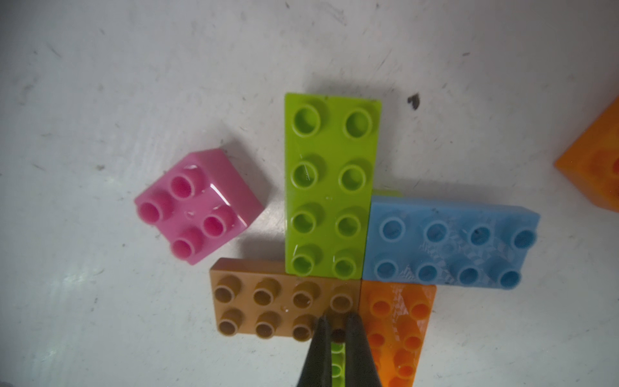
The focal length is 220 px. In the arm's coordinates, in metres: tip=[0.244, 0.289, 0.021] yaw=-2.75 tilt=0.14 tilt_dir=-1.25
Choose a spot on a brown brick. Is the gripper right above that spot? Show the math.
Brown brick: at (281, 301)
Spot straight below the gripper: (325, 297)
Offset right in the picture ≈ -0.019 m
Offset up in the picture ≈ 0.011 m
Picture right, in the arm's axes = (cos(yaw), sin(yaw)) = (cos(-2.75), sin(-2.75)) = (-0.924, -0.382)
Picture up, in the arm's axes = (-sin(yaw), cos(yaw)) = (0.382, -0.924)
Move = offset right * picture right + offset up * picture up = -0.019 * (-0.924, -0.382) + 0.011 * (0.382, -0.924) = (0.022, -0.003) m
New position = tip + move = (0.244, 0.289) + (0.022, -0.003) = (0.266, 0.286) m
Length of the move = sqrt(0.022^2 + (-0.003)^2) = 0.022 m
Lined up (within 0.02 m)? 0.022 >= 0.02, so no
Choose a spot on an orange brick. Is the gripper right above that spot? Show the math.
Orange brick: at (398, 322)
Spot straight below the gripper: (325, 297)
Offset right in the picture ≈ 0.030 m
Offset up in the picture ≈ 0.003 m
Picture right, in the arm's axes = (cos(yaw), sin(yaw)) = (cos(-2.75), sin(-2.75)) = (-0.924, -0.382)
Picture up, in the arm's axes = (-sin(yaw), cos(yaw)) = (0.382, -0.924)
Move = offset right * picture right + offset up * picture up = 0.030 * (-0.924, -0.382) + 0.003 * (0.382, -0.924) = (-0.027, -0.014) m
New position = tip + move = (0.244, 0.289) + (-0.027, -0.014) = (0.217, 0.275) m
Length of the move = sqrt((-0.027)^2 + (-0.014)^2) = 0.030 m
Lined up (within 0.02 m)? 0.030 >= 0.02, so no
